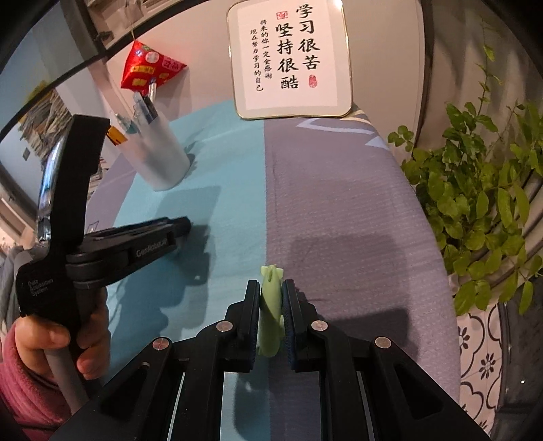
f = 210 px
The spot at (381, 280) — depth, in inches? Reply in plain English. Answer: From where the picture was taken, the spot at (381, 280) is about 5.3 inches away.
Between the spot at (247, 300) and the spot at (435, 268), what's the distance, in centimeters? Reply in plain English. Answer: The distance separating the spot at (247, 300) and the spot at (435, 268) is roughly 14.4 centimeters.
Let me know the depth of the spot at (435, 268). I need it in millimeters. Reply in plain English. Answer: Measured from the camera, the spot at (435, 268) is 125 millimeters away.
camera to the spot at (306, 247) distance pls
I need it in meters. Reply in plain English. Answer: The spot at (306, 247) appears at a camera distance of 0.165 meters.
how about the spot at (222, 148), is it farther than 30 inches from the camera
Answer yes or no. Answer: no
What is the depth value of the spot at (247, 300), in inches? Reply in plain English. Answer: The distance between the lens and the spot at (247, 300) is 3.8 inches.
